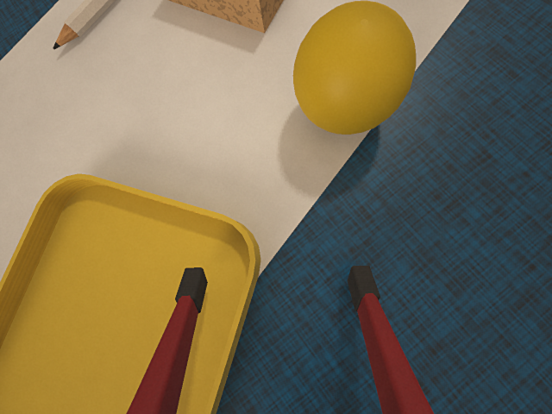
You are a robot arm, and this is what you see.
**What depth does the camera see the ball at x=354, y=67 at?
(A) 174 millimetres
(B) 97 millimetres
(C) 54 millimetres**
B

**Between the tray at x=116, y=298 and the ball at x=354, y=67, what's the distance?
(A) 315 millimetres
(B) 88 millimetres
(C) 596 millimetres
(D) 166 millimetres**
D

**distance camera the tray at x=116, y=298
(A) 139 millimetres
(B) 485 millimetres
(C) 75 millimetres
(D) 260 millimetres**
A

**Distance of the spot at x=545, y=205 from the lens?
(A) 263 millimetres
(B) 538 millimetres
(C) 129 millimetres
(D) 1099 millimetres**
C

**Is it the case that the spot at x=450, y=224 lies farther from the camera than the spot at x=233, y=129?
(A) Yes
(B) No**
B

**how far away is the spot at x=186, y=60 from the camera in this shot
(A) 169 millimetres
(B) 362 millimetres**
A

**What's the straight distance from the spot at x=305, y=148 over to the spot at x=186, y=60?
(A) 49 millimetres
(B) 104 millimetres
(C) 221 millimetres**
B

